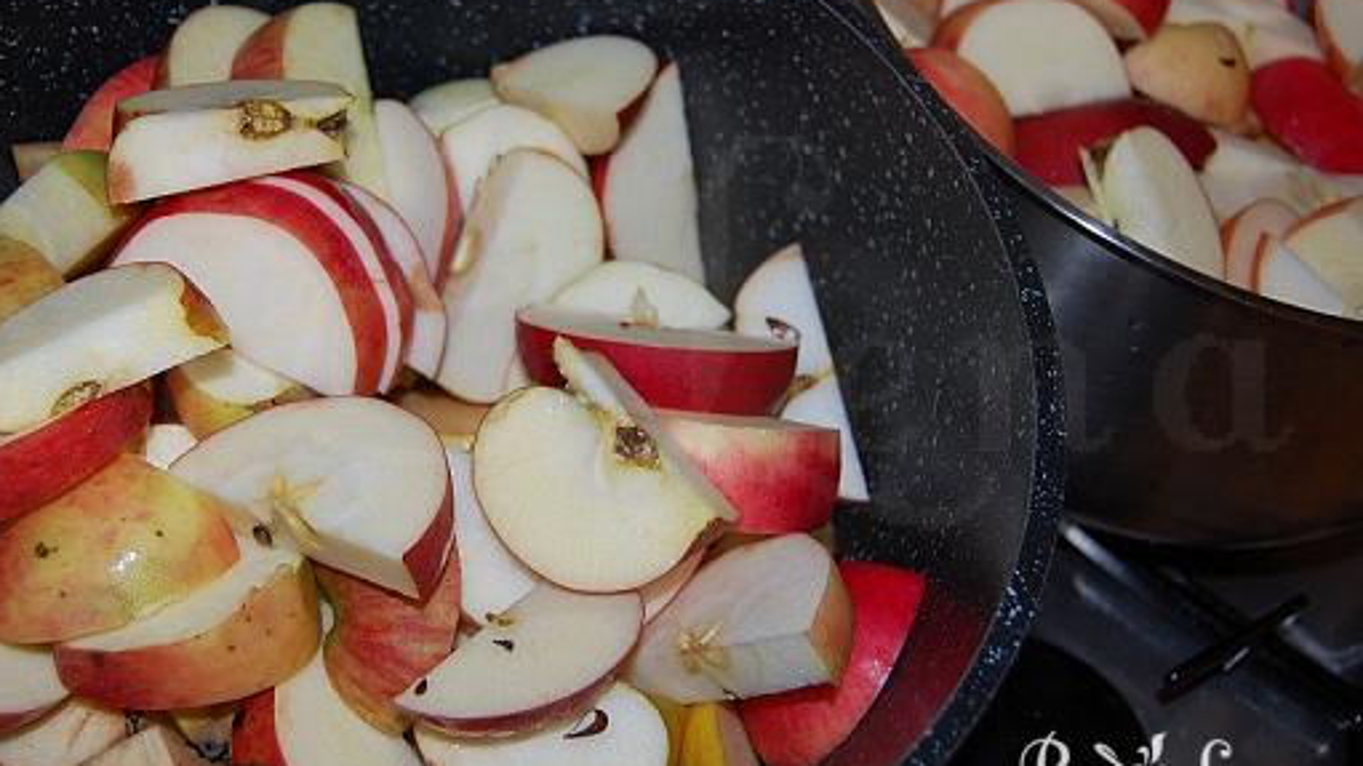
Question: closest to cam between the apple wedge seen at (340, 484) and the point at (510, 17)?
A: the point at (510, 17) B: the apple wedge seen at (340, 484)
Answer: B

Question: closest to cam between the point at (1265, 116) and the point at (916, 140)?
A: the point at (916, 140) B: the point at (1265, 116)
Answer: A

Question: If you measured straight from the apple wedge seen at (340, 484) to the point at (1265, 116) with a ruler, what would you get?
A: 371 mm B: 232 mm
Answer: A

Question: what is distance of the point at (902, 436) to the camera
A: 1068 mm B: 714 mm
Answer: B

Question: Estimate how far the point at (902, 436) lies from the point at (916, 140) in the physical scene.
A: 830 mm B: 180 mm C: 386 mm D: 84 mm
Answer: D

